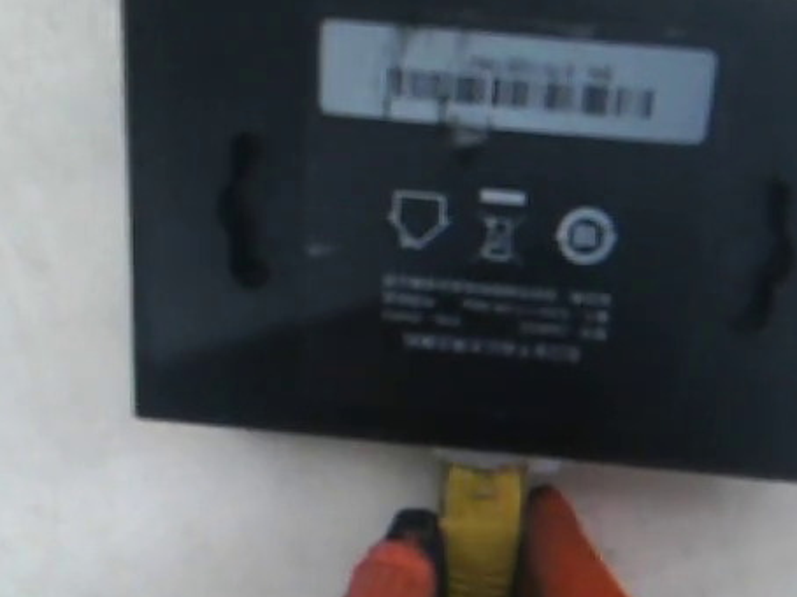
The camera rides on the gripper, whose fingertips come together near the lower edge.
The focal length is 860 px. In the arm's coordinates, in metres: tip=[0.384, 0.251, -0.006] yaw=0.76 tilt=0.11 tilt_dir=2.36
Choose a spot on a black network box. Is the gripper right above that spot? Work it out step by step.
Black network box: at (509, 292)
Where the gripper would land: (485, 572)
Offset right in the picture ≈ 0.001 m
Offset up in the picture ≈ 0.043 m
Picture right, in the arm's axes = (cos(yaw), sin(yaw)) = (cos(0.76), sin(0.76)) = (0.725, 0.689)
Picture up, in the arm's axes = (-sin(yaw), cos(yaw)) = (-0.689, 0.725)
Move = offset right × picture right + offset up × picture up = 0.001 × (0.725, 0.689) + 0.043 × (-0.689, 0.725) = (-0.029, 0.032) m
Goal = tip + move = (0.384, 0.251) + (-0.029, 0.032) = (0.355, 0.283) m
Distance to move = √((-0.029)² + 0.032²) = 0.043 m
Lined up (within 0.02 m)? 0.043 ≥ 0.02, so no
